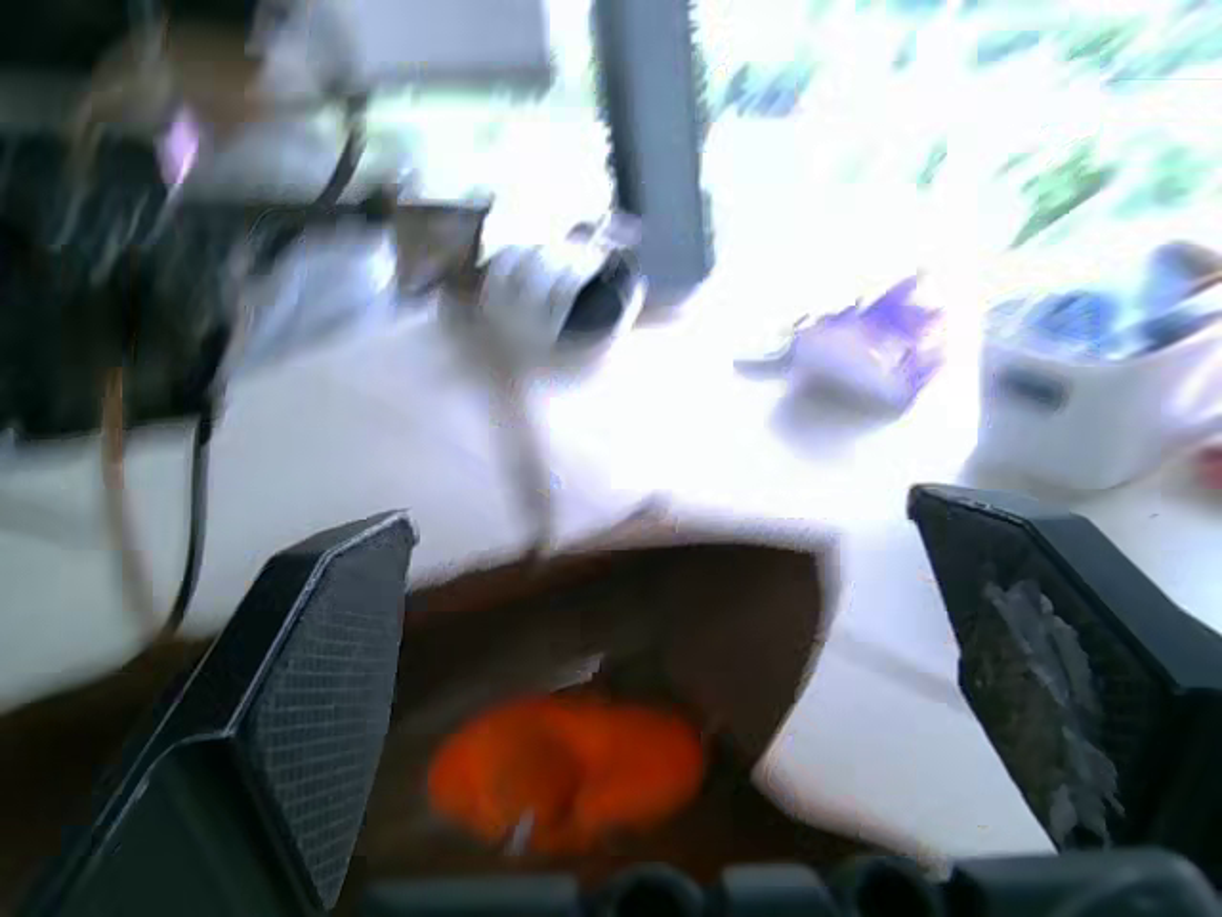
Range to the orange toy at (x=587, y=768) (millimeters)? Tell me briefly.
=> The estimated depth of the orange toy at (x=587, y=768) from the camera is 264 mm.
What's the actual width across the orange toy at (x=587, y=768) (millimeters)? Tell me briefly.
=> Width-wise, the orange toy at (x=587, y=768) comes in at 57 mm.
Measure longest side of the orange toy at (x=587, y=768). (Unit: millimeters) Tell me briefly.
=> Physically, the orange toy at (x=587, y=768) is about 98 mm in length.
